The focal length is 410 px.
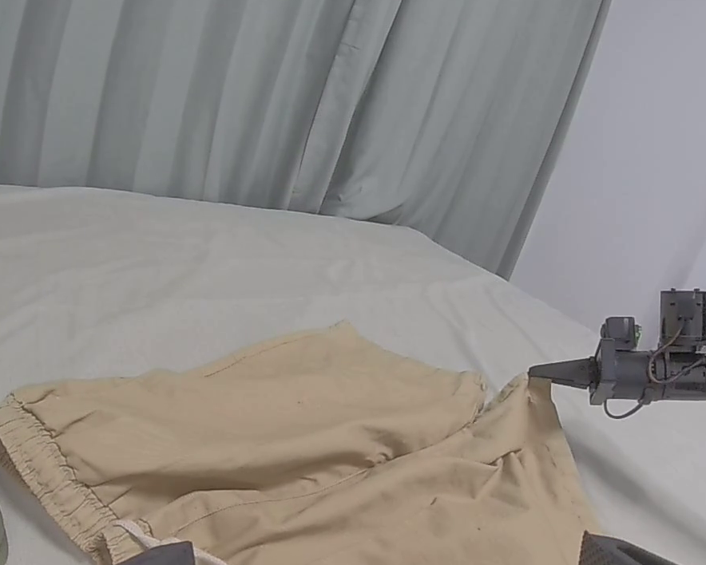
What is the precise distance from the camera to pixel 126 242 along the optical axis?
699mm

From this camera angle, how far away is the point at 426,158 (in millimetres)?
1593

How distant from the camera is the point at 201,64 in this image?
1045 mm

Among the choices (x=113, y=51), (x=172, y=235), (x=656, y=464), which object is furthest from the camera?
(x=113, y=51)

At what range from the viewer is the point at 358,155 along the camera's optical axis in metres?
1.466

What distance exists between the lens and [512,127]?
5.858ft

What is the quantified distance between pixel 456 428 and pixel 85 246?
2.071 ft

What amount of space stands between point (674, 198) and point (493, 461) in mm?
2194

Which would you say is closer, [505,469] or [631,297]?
[505,469]

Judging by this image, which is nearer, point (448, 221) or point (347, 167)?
point (347, 167)

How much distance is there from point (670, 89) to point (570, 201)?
2.700 feet

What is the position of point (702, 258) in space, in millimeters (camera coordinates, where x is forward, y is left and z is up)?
(1779, -1846, 183)

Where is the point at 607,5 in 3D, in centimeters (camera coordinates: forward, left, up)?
(175.2, -129.0, 150.6)

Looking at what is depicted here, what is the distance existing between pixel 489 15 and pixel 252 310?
153.0 cm

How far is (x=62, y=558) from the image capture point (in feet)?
0.614

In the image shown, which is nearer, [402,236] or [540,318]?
[540,318]

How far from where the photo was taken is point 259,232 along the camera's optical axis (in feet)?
3.298

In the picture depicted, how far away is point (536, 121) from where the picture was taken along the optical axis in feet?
5.987

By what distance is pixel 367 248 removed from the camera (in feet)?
3.793

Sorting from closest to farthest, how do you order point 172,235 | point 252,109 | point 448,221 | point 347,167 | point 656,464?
point 656,464, point 172,235, point 252,109, point 347,167, point 448,221

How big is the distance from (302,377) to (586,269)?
206.7 cm

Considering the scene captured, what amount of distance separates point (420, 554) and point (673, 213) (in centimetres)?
231.3

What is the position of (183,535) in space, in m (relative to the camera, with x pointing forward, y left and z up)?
(0.214, 0.107, -0.151)
